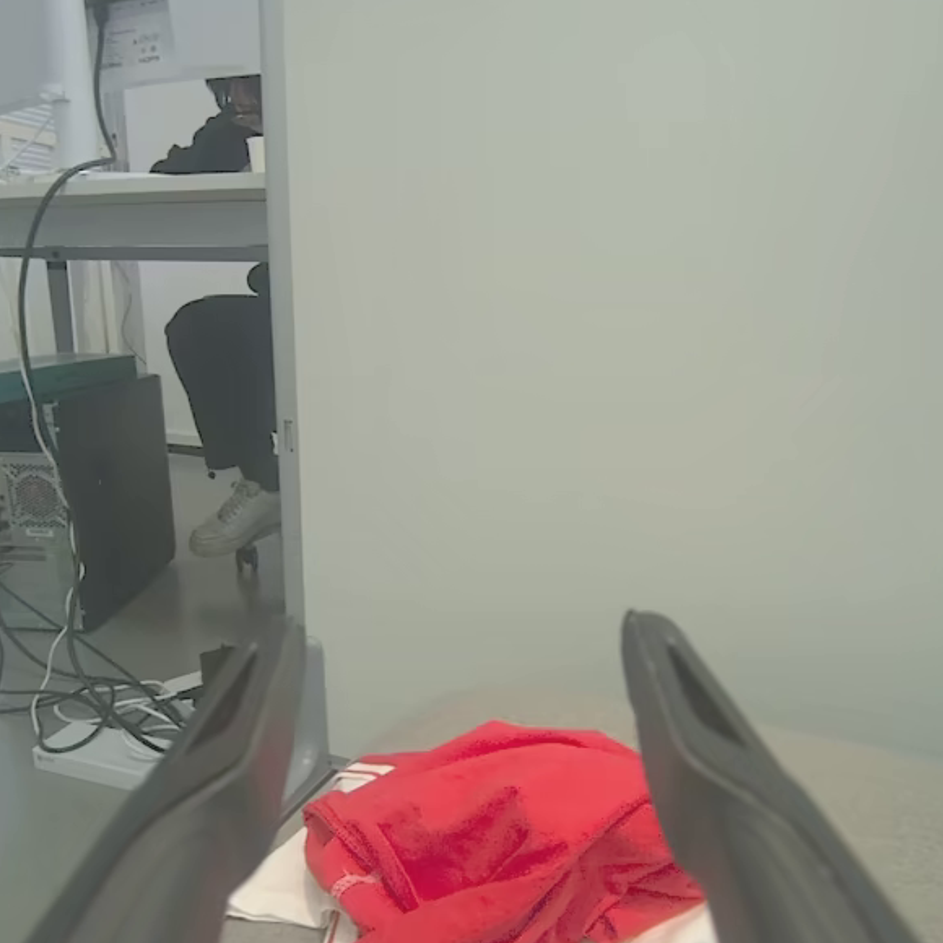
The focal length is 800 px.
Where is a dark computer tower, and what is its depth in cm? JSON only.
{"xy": [104, 420], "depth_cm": 163.8}
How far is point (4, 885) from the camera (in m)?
0.920
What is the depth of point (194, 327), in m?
1.595
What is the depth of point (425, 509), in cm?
88.3
